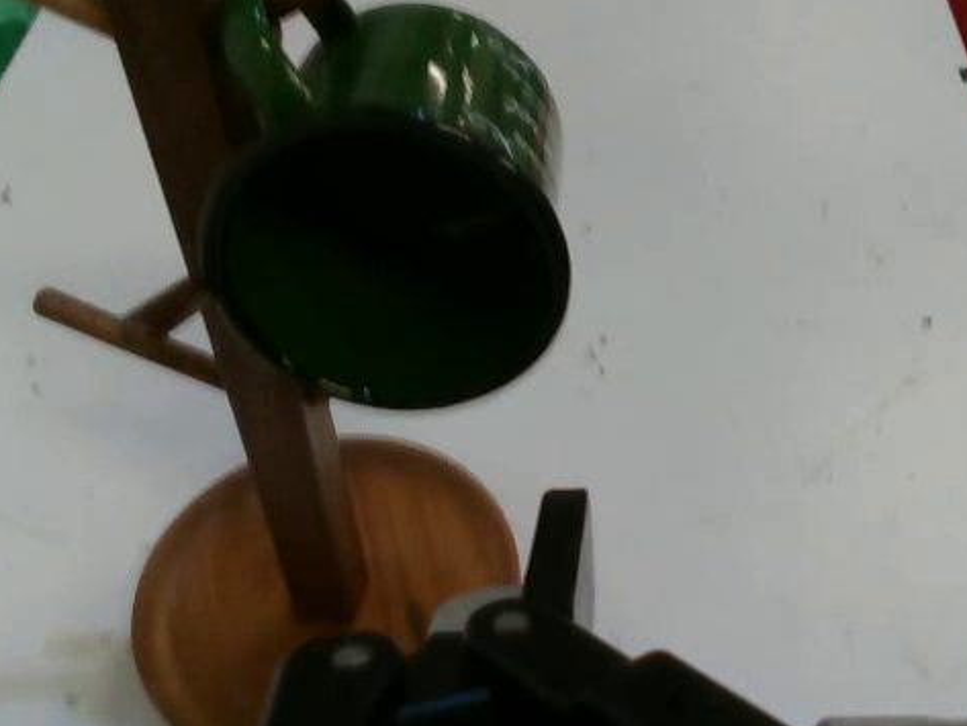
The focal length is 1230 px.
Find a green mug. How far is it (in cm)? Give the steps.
Location: (385, 252)
Edge pixels: (373, 404), (407, 4)
Apparent size = sqrt((407 - 373)^2 + (404 - 4)^2) = 401 px
True size: about 10.6 cm
Depth = focal length * true size / apparent size = 1230 * 10.6 / 401 = 32.5 cm
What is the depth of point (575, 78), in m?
0.773
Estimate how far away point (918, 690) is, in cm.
47.1
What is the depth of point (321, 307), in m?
0.338
